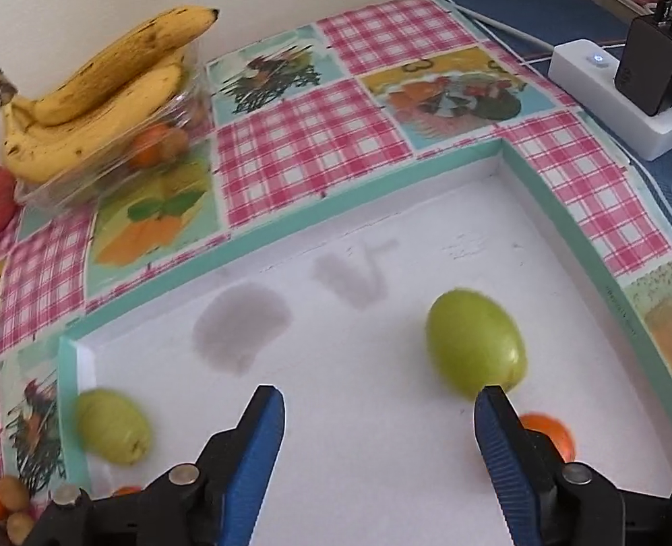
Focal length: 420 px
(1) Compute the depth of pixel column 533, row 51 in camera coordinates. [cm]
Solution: 29.5
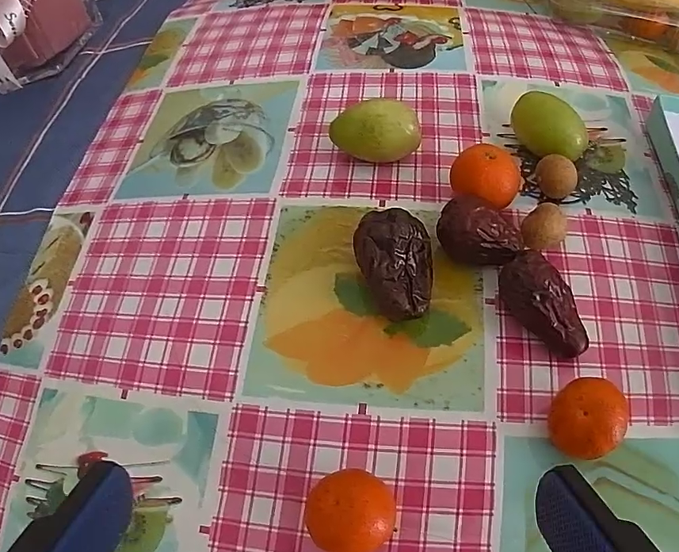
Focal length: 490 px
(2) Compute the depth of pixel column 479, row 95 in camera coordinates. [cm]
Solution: 31.3
